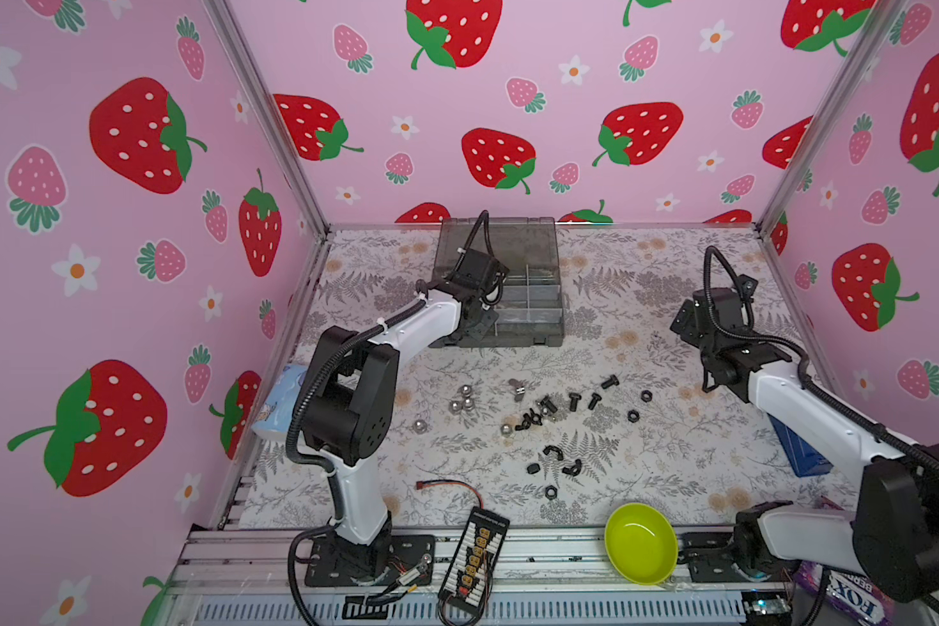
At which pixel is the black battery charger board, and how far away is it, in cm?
(476, 555), 73.7 cm
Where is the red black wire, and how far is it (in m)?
(419, 485), 0.832 m
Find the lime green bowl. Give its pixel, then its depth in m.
(641, 543), 0.766 m
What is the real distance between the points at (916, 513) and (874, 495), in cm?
3.3
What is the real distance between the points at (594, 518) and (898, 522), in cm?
48.0
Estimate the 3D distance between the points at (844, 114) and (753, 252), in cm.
36.3
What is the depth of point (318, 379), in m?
0.44
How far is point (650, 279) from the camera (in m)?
1.13
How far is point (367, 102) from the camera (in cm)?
100.3
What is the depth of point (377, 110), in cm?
101.9
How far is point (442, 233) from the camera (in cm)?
120.0
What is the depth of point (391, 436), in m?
0.89
